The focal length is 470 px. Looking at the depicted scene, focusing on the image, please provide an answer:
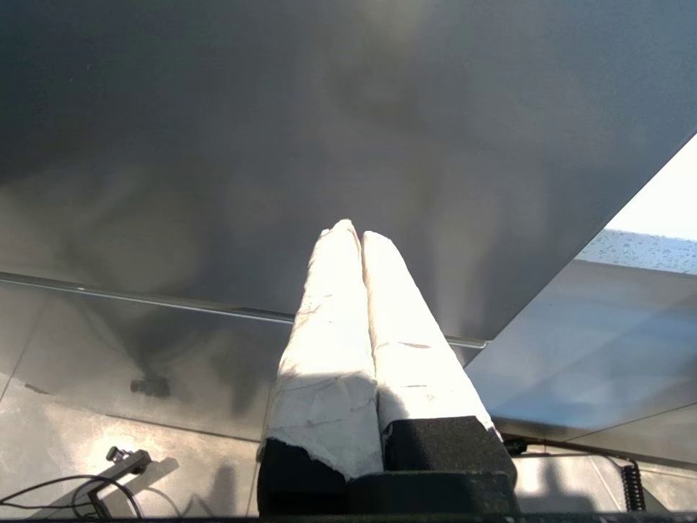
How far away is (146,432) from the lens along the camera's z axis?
942mm

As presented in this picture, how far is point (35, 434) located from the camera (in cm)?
92.0

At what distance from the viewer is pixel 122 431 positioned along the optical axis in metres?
0.937

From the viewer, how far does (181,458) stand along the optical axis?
0.930 meters

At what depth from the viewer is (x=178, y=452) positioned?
93.5 cm

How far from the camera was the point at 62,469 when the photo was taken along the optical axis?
0.894 meters
